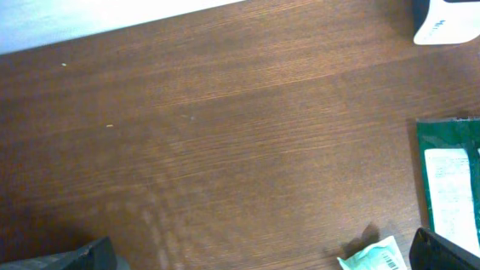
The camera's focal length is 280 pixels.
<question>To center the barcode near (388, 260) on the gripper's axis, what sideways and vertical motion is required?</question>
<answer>right: 166 millimeters and down: 199 millimeters</answer>
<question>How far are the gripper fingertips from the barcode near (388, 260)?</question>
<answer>315 millimeters</answer>
